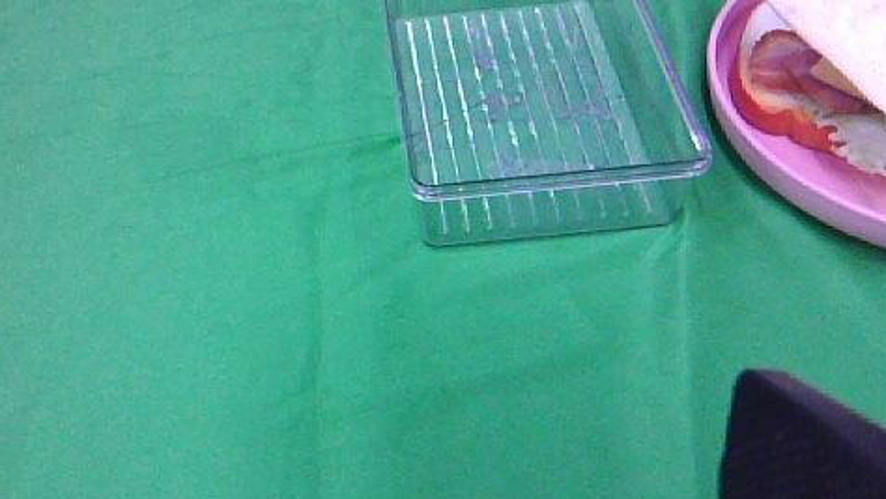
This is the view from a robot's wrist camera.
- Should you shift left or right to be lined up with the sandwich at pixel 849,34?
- To center on the sandwich at pixel 849,34, the arm must translate right.
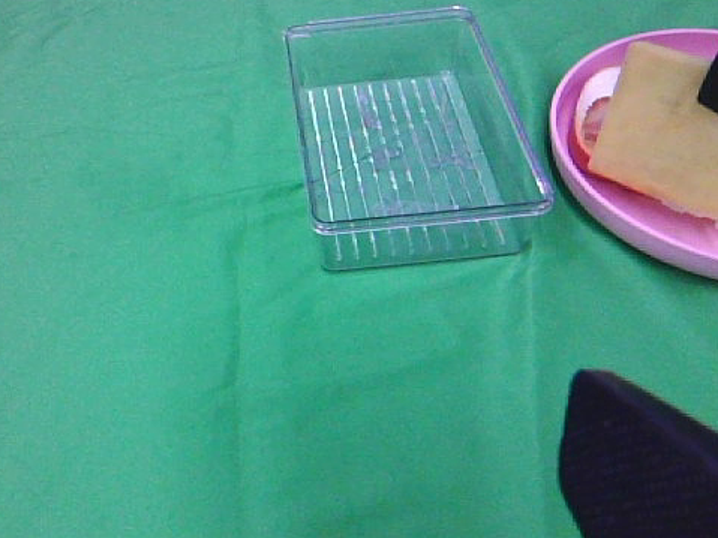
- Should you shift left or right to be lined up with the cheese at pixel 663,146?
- To center on the cheese at pixel 663,146, the arm must translate right.
